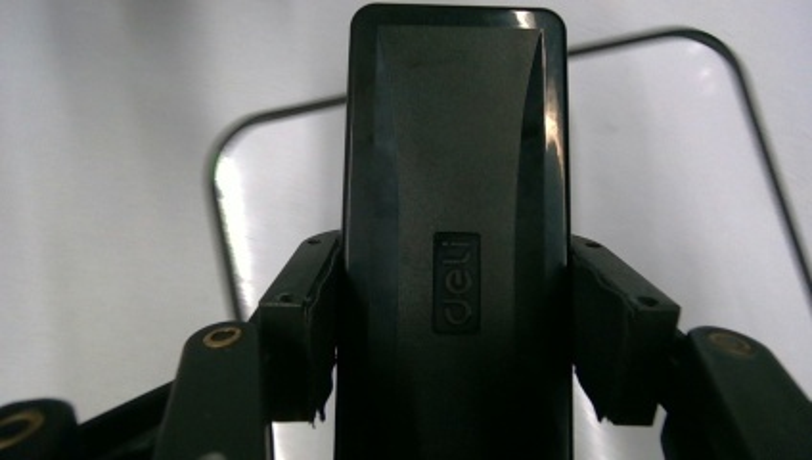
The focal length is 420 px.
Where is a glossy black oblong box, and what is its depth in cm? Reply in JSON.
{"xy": [454, 372], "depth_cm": 7.6}
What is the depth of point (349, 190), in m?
0.081
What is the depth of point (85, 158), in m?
0.120
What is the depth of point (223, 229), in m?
0.117
